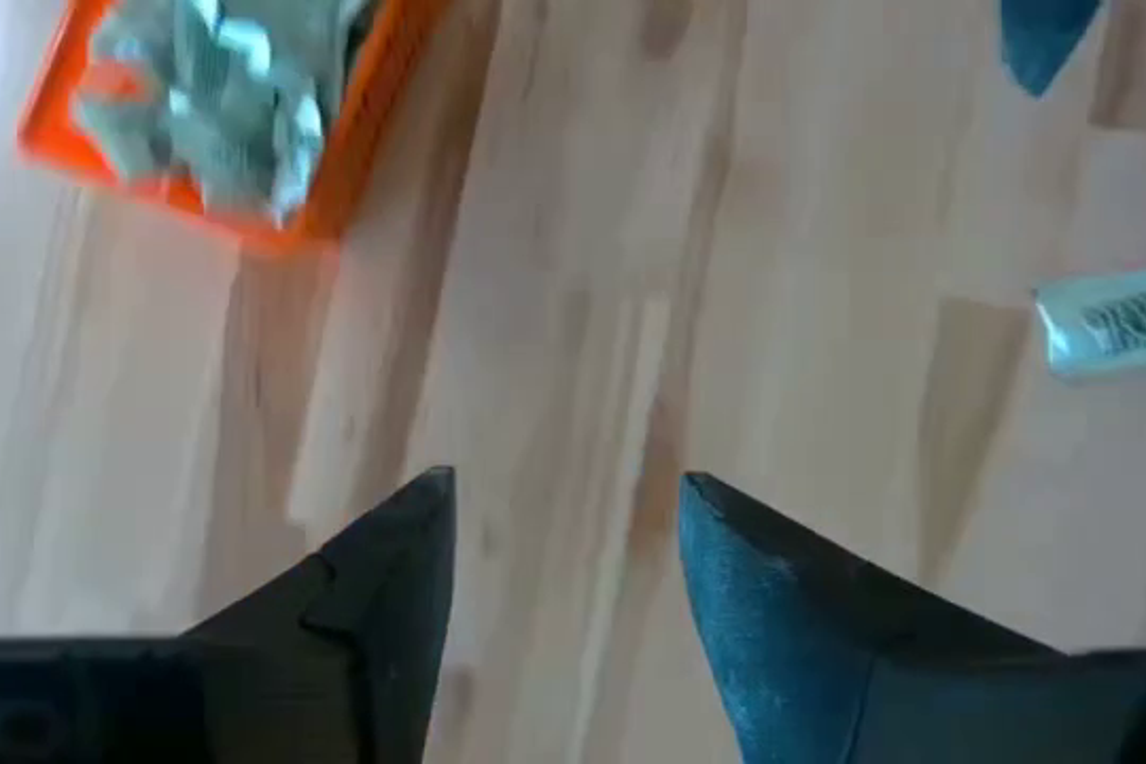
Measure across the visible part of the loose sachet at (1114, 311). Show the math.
Physical size ≈ 3.4 cm
Endpoints: (1109, 274), (1123, 371)
Apparent size = √((1123 - 1109)² + (371 - 274)²) = 98 px
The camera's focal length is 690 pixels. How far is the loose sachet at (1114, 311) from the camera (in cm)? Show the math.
Distance from the camera = focal length · physical size / apparent size = 690 · 3.4 / 98 = 23.9 cm
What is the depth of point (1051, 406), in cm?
24.1
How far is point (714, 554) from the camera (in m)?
0.090
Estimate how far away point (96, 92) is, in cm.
23.1
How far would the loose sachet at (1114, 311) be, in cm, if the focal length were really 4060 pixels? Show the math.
Distance from the camera = focal length · physical size / apparent size = 4060 · 3.4 / 98 = 140.9 cm
